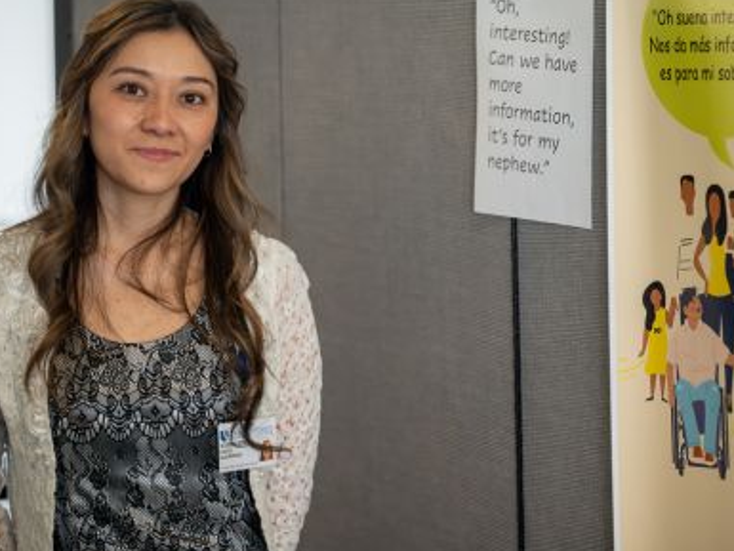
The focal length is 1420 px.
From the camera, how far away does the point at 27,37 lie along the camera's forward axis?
4.71 m

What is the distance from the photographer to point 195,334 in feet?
7.21

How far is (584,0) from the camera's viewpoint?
3073 mm

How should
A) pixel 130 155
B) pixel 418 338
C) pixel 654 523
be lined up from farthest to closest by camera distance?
pixel 418 338
pixel 654 523
pixel 130 155

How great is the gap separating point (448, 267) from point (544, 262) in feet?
1.09

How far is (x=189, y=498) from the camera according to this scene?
6.96 ft

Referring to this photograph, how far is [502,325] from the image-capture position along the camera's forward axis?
11.0ft

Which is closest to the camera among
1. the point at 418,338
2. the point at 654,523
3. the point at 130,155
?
the point at 130,155

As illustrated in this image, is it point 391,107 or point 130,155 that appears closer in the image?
point 130,155

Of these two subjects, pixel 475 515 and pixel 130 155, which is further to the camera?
pixel 475 515

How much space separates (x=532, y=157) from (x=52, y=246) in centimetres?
136

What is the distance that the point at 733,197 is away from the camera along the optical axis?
109 inches

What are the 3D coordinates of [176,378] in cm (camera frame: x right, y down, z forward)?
(-29, 15, 215)

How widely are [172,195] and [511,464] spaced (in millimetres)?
1384

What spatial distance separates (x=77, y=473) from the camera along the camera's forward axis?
212cm

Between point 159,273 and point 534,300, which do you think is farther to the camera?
point 534,300

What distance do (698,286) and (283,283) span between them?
974mm

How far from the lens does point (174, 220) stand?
7.58 ft

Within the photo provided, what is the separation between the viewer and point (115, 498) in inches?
82.4

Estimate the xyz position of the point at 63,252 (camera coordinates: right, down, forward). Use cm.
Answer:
(-46, -4, 221)

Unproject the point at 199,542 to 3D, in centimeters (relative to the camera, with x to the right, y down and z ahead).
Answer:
(-25, 39, 211)

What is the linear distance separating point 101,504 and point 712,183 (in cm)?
138

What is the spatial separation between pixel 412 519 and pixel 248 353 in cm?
161
